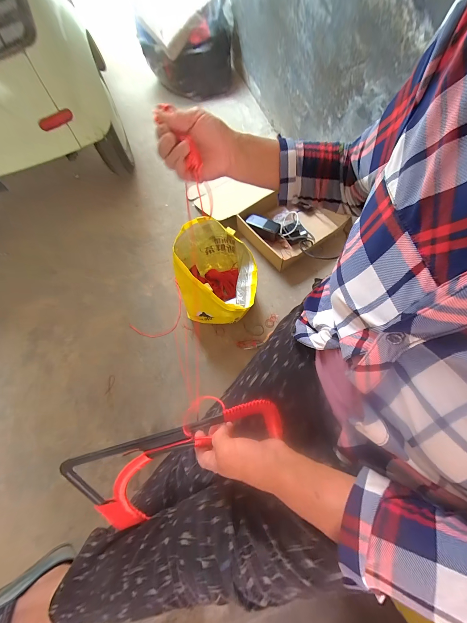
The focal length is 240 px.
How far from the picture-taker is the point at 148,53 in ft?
3.94

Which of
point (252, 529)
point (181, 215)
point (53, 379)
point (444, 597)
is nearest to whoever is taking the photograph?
point (444, 597)

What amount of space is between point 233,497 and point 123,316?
0.64m

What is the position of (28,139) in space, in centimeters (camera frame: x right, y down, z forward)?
(-64.4, -54.2, 75.6)

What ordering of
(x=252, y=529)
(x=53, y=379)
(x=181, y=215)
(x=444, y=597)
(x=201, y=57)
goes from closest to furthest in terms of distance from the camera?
(x=444, y=597)
(x=252, y=529)
(x=53, y=379)
(x=181, y=215)
(x=201, y=57)

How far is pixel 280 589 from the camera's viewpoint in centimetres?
30.2

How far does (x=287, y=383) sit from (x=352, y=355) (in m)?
0.12

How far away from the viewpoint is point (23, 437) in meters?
0.68

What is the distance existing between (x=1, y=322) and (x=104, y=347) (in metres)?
0.37

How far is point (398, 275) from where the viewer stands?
22.6 cm

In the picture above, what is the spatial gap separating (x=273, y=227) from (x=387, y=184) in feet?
2.17

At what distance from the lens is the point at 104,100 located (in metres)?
0.86

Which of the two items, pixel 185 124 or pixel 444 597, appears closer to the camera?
pixel 444 597

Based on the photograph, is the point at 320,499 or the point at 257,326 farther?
the point at 257,326

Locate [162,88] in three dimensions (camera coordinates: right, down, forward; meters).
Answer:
(-0.381, -1.198, 1.293)

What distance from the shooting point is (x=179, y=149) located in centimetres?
34.6

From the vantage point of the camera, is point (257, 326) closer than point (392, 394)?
No

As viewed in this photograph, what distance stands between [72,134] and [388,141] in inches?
37.10

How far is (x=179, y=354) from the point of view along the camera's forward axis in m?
0.76

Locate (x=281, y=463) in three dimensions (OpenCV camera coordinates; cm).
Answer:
(5.6, 17.8, 28.1)

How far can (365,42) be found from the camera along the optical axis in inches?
23.43

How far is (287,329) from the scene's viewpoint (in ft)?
1.34

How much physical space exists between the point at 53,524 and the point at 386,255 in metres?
0.92
